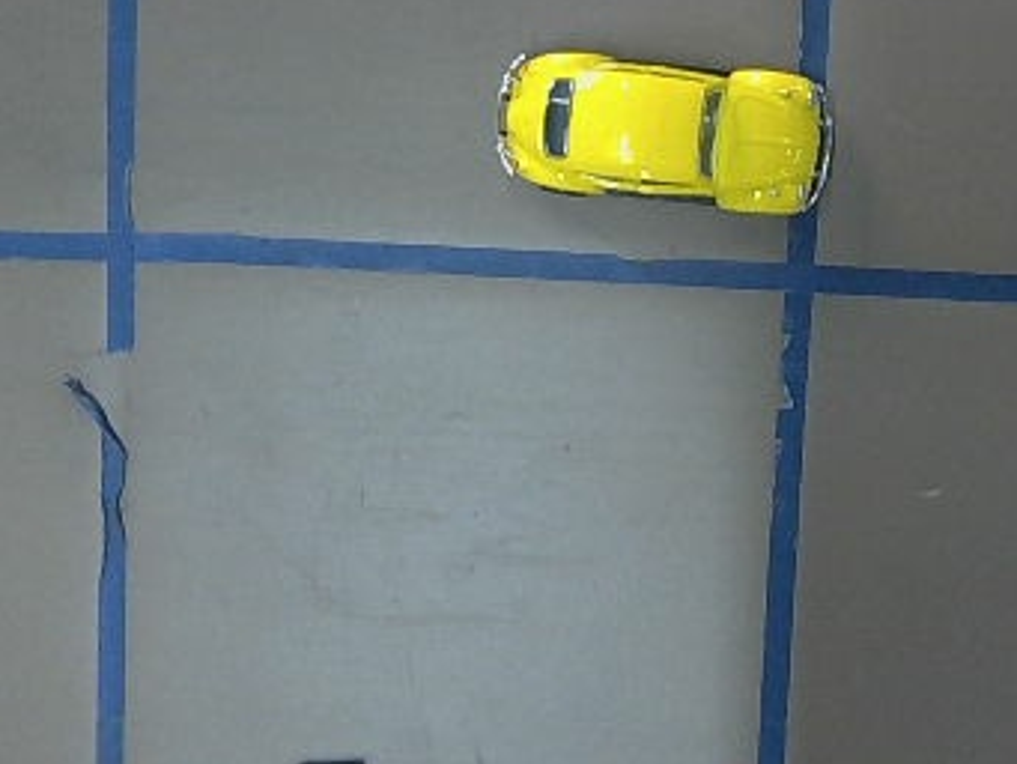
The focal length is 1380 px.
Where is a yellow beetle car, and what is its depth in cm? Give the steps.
Position in the image: (589, 120)
Edges: (500, 115), (829, 148)
Span in pixels = √((829 - 500)² + (148 - 115)²) = 331 px
Real span ≈ 11.2 cm
Distance = focal length × real span / span in pixels = 1380 × 11.2 / 331 = 46.7 cm
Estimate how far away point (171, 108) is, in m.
0.485
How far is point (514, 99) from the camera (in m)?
0.464
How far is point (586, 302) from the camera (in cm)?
48.9
